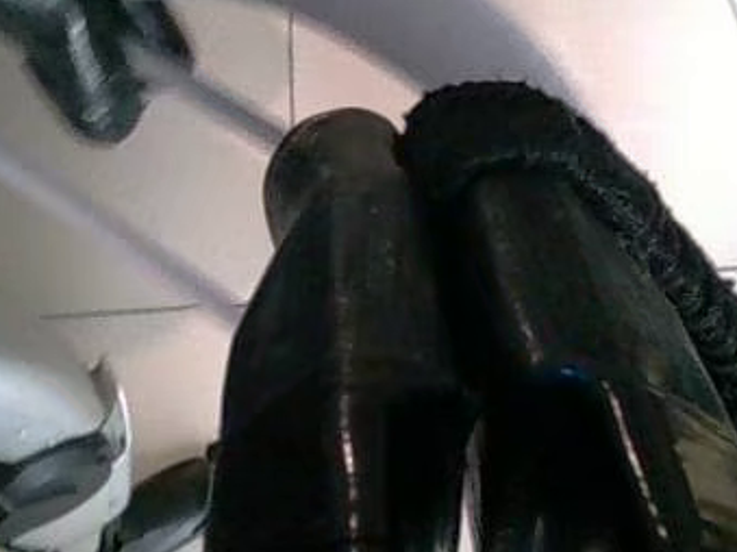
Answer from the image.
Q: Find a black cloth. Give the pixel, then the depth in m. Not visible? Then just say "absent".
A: 653,270, 0.077 metres
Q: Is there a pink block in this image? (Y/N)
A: N
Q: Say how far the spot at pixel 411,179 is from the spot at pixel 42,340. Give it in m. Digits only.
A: 0.357
